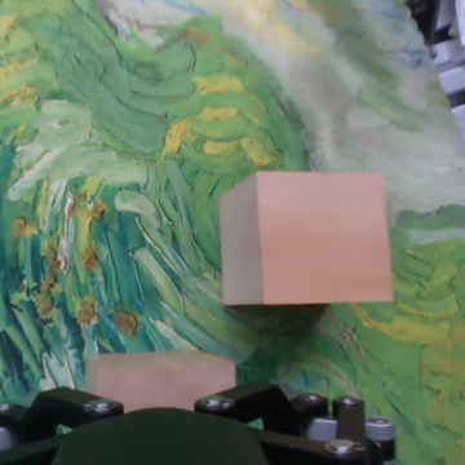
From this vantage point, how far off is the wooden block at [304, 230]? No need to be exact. 253 millimeters.
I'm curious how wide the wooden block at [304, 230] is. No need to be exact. 79 millimeters.
